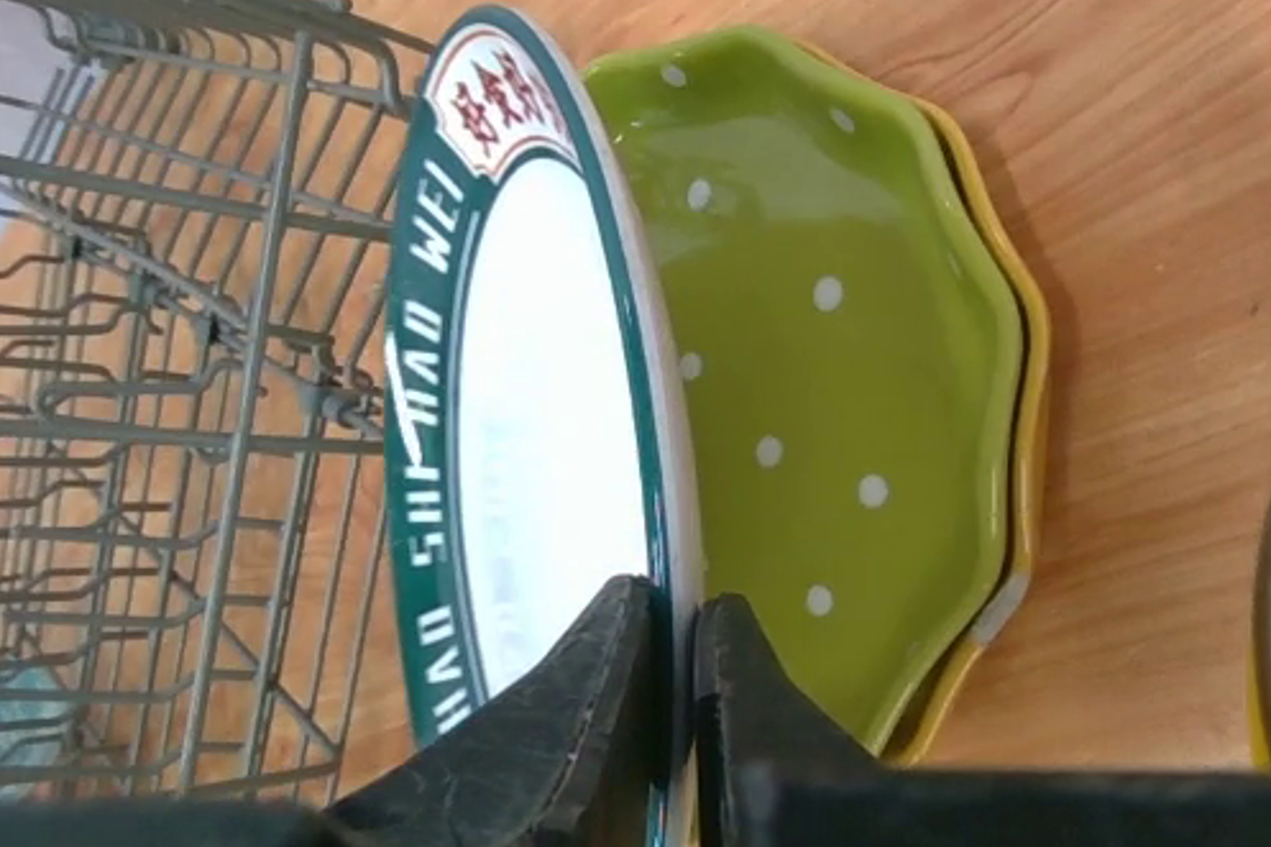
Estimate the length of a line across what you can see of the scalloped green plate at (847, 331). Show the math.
True size ≈ 15.1 cm
Edge pixels: (764, 31), (917, 689)
Apparent size = √((917 − 764)² + (689 − 31)²) = 676 px
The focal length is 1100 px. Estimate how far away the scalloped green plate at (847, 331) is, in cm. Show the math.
Depth = focal length × true size ÷ apparent size = 1100 × 15.1 ÷ 676 = 24.6 cm
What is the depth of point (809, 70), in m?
0.24
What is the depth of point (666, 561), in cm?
13.4
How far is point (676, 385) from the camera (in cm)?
13.8
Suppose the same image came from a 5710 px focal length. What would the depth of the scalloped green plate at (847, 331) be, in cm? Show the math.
Depth = focal length × true size ÷ apparent size = 5710 × 15.1 ÷ 676 = 127.5 cm
